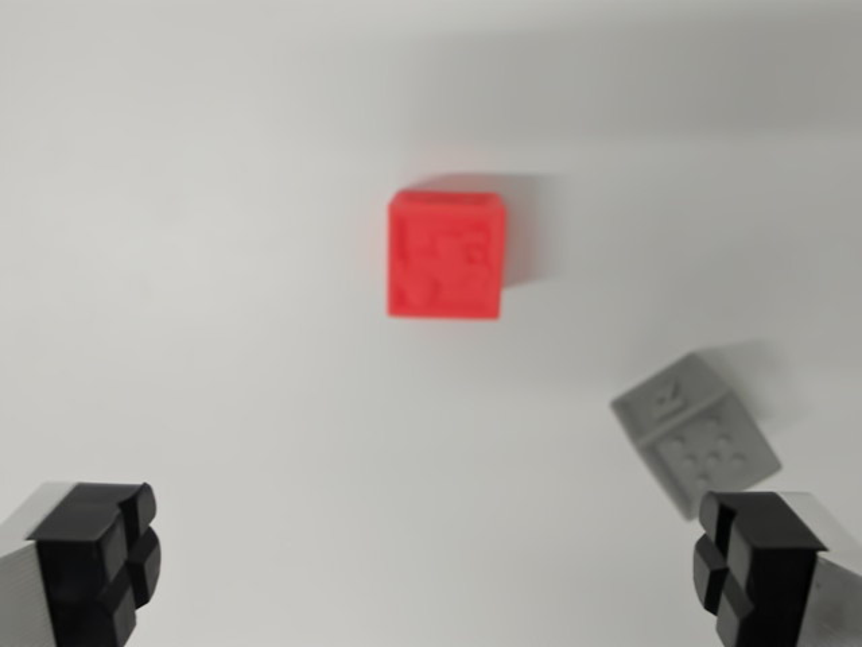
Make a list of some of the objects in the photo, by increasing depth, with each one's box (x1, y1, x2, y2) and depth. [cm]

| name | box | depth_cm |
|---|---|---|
| red cube block | [388, 191, 506, 318] | 31.7 |
| gray cube block | [611, 353, 781, 519] | 34.3 |

